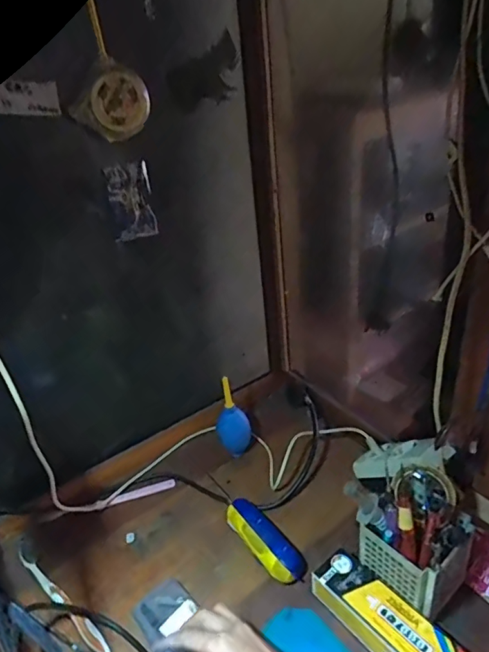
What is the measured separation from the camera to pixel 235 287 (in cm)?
75.5

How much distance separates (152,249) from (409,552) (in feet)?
1.937

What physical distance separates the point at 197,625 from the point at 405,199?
0.724 m

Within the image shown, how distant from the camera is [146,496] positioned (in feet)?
2.144

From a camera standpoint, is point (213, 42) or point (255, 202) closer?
point (213, 42)

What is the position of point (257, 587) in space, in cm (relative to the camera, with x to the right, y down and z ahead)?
(1.5, 29.8, 53.9)

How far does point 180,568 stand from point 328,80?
708mm

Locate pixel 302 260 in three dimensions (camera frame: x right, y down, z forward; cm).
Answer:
(11.0, -12.4, 89.3)

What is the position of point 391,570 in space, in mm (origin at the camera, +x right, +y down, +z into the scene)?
(146, 243, 470)

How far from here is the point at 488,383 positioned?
46.8 cm

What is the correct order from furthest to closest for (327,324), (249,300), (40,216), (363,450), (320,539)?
1. (327,324)
2. (40,216)
3. (249,300)
4. (363,450)
5. (320,539)

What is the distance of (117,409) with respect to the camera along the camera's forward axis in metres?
0.760

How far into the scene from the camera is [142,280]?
0.857m

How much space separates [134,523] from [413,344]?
2.146 ft

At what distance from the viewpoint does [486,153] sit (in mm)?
398

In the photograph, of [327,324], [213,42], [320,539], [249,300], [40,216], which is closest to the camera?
[213,42]

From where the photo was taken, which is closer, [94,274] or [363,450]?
[363,450]

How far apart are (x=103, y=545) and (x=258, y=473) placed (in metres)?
0.220

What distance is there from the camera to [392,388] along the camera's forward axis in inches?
38.94

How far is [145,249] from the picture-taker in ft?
2.686

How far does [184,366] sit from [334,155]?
0.462 meters

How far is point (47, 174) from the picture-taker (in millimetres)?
900

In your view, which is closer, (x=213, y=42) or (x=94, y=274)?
(x=213, y=42)
